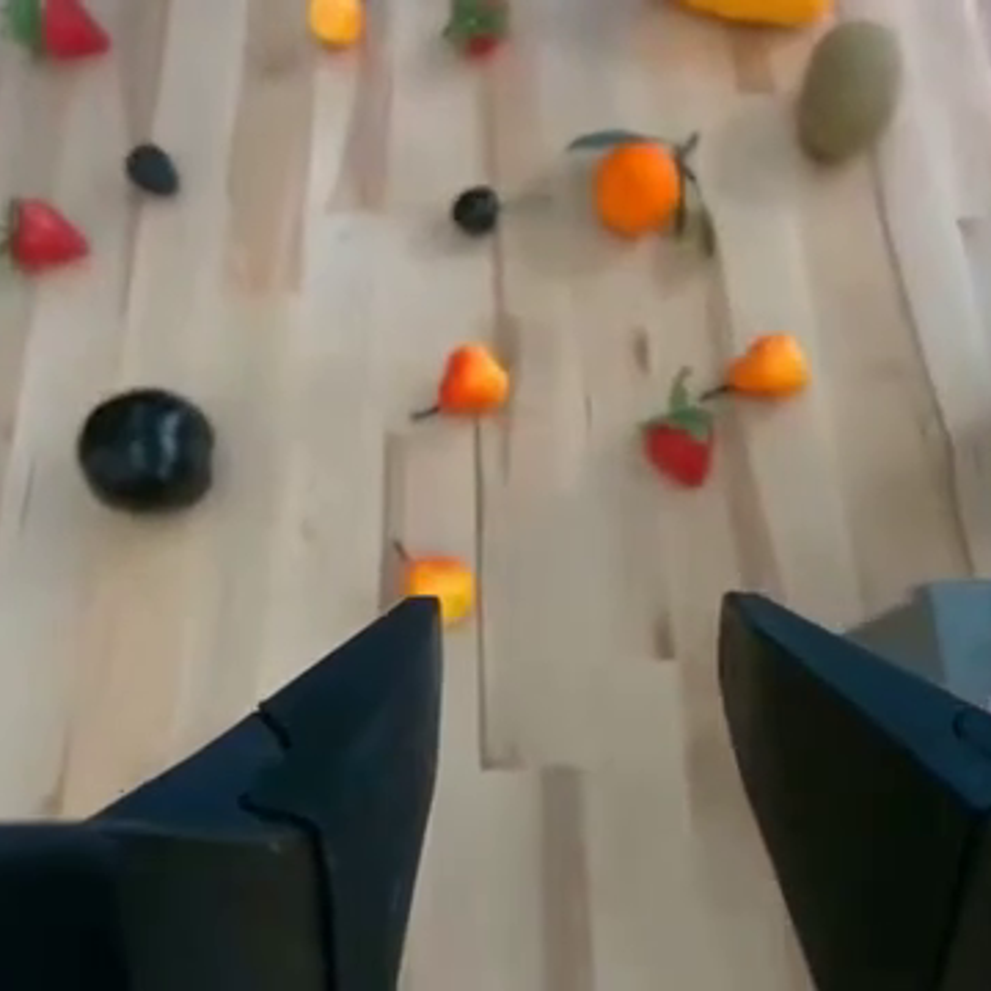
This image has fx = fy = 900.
Does moving the red strawberry @ (681, 430) leftward, as the camera sees it, eat into the gap between it and the dark round fruit @ (150, 430)? Yes
In an unaltered print of this photo, which half, left or right, should you tell a friend to check for the dark round fruit @ (150, 430)? Left
